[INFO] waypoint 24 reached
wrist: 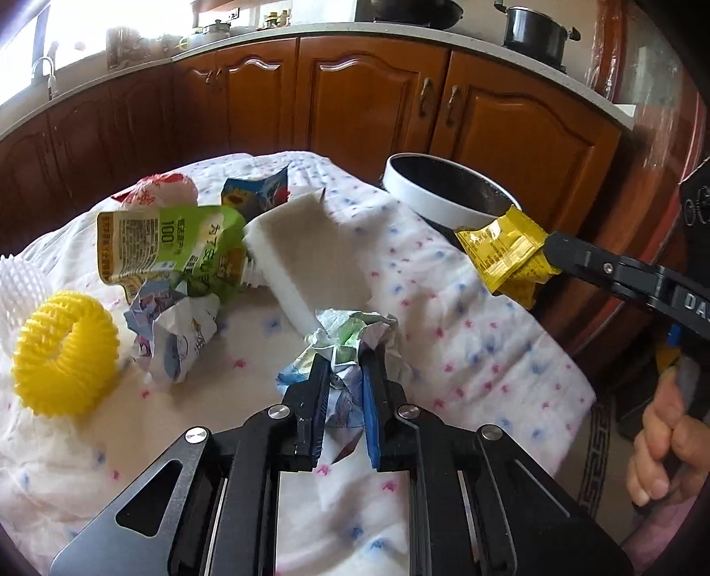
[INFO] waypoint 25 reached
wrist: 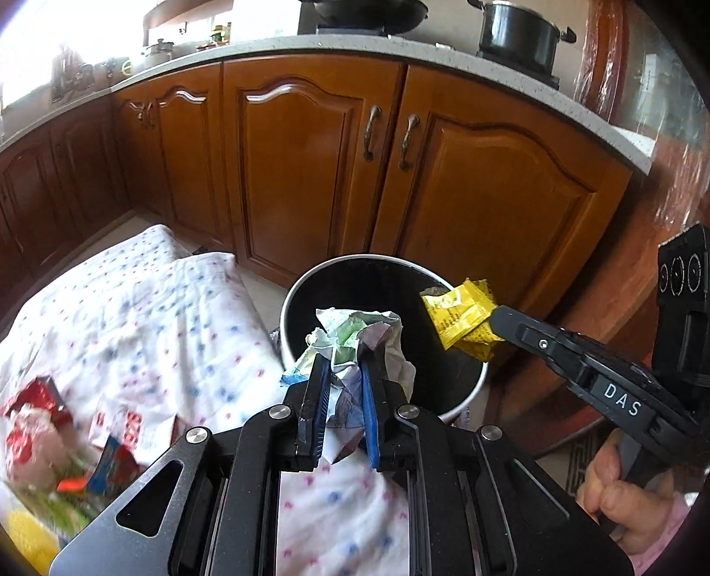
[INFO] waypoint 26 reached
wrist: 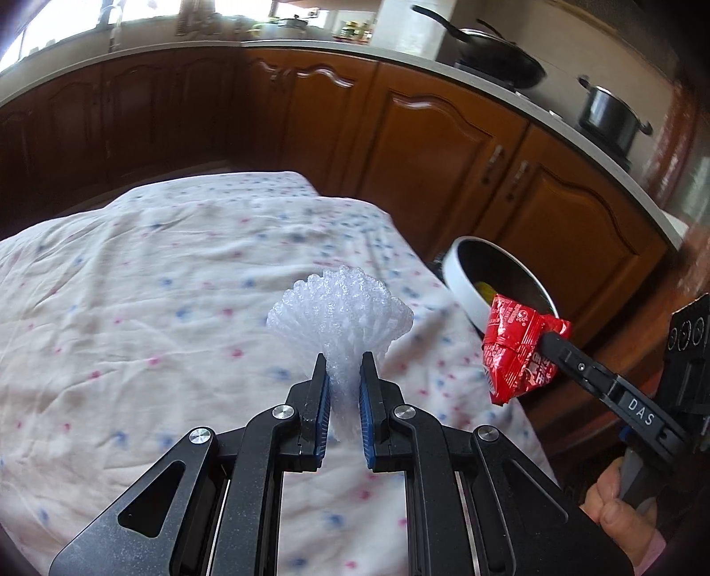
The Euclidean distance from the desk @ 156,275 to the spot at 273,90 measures 106.6 cm.
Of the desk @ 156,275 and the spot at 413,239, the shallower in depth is the desk @ 156,275.
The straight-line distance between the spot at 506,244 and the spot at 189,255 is 67.0 cm.
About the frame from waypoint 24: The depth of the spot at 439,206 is 26.7 cm.
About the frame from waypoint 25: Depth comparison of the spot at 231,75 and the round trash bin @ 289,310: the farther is the spot at 231,75.
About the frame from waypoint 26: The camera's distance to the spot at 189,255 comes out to 25.3 cm.
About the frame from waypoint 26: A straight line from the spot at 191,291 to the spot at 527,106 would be 68.5 cm long.
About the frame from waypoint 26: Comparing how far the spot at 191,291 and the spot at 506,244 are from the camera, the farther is the spot at 506,244.
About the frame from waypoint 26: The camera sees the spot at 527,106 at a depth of 38.4 cm.
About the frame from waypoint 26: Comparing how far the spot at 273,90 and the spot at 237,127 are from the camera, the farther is the spot at 237,127.
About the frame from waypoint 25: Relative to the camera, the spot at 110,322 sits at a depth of 22.3 cm.
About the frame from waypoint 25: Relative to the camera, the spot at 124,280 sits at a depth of 34.1 cm.
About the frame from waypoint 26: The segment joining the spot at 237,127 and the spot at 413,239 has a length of 109.2 cm.
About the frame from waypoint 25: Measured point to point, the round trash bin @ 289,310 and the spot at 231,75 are 61.8 cm apart.
